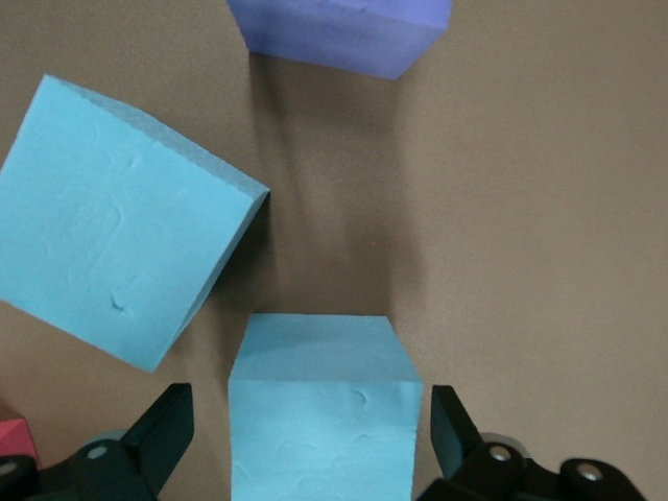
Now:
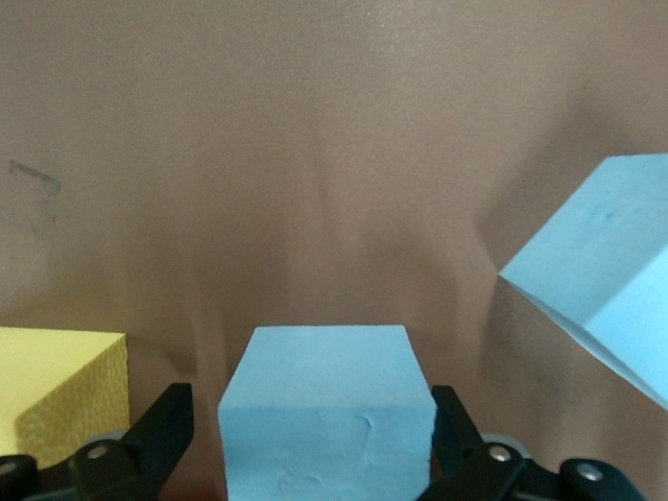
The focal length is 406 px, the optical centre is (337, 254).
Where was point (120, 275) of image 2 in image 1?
out of view
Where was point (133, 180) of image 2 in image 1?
out of view
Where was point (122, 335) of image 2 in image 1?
out of view
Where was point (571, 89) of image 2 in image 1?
[78, 45]
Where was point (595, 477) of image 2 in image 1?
on the gripper
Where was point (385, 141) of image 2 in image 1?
out of view
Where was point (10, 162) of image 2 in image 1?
out of view
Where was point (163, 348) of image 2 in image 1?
out of view
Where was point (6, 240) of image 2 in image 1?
out of view
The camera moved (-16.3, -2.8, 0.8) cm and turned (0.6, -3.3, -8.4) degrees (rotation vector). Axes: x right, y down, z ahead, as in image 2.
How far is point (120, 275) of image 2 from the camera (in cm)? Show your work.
Match in image 1: out of view, so can't triangulate
Estimated depth ≈ 16.2 cm
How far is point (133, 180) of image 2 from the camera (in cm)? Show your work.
Match in image 1: out of view, so can't triangulate
Estimated depth ≈ 15.5 cm
